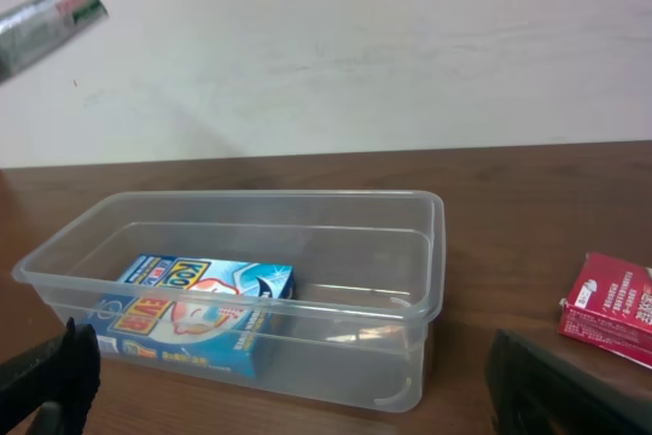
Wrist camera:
1. Suppose the image were accidentally flipped left-to-right. On which side of centre would the red box near [622, 315] then be, left or right?
Left
2. Suppose the picture is shown in a mirror. Does the blue carton near [190, 332] then appear on the left?
No
